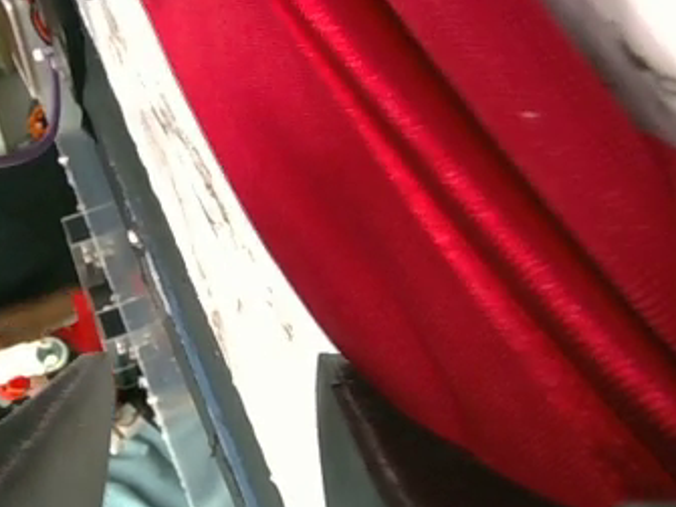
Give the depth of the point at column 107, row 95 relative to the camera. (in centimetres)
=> The camera is 36.3 centimetres from the point at column 107, row 95.
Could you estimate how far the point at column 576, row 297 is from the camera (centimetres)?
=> Maybe 7.2 centimetres.
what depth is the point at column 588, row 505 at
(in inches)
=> 3.3 inches, roughly.
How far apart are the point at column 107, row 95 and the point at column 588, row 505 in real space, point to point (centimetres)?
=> Roughly 32.5 centimetres.
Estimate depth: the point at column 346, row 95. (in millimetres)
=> Depth: 89 millimetres.
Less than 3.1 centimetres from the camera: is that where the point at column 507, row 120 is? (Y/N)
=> N
